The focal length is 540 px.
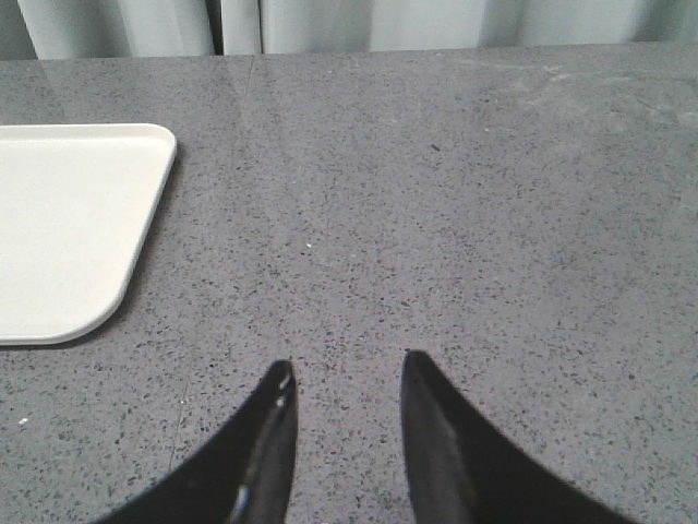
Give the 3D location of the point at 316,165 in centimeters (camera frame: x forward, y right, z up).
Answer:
(43.1, -2.3, 6.7)

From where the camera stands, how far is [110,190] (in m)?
0.40

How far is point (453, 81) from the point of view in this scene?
1.754 feet

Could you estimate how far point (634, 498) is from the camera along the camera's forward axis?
24.0 cm

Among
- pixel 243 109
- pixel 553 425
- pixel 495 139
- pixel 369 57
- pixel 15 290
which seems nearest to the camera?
pixel 553 425

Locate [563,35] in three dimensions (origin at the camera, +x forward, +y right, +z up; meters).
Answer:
(0.595, 0.239, 0.235)

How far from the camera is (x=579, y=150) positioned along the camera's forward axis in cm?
44.3

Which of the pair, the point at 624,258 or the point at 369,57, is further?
the point at 369,57

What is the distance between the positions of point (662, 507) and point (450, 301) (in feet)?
0.46

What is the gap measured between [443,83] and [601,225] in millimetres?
230

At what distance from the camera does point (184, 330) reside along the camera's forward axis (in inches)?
12.25

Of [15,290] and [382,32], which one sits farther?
[382,32]

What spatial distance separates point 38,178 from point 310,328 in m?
0.26

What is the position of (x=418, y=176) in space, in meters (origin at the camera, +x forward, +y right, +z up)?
(0.419, 0.057, 0.057)

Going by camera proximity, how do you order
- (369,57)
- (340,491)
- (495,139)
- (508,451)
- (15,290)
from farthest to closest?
(369,57) → (495,139) → (15,290) → (340,491) → (508,451)

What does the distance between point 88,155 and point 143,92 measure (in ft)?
0.38

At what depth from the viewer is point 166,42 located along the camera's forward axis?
0.57m

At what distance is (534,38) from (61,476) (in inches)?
23.31

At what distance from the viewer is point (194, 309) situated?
0.32 m

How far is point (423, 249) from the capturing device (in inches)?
14.10

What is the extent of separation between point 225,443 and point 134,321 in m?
0.26

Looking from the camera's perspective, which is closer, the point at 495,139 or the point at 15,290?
the point at 15,290

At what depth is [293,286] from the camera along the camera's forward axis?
0.34 m
